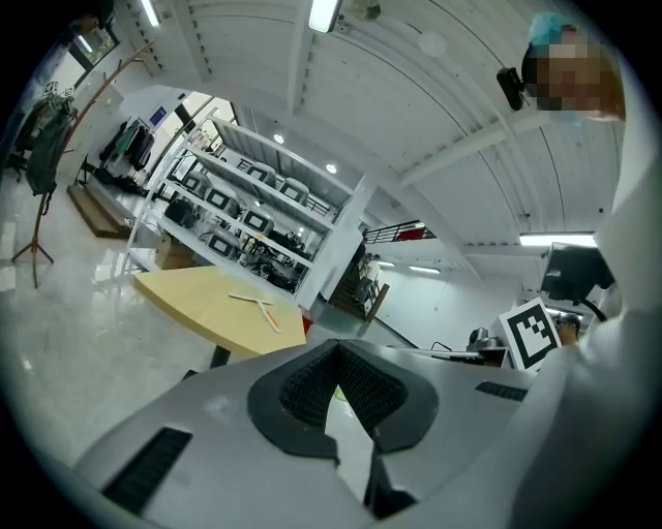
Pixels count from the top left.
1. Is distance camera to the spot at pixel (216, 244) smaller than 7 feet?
yep
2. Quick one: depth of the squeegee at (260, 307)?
~2.2 feet
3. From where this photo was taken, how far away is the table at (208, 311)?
~1.3 feet
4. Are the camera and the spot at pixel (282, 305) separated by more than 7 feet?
nope
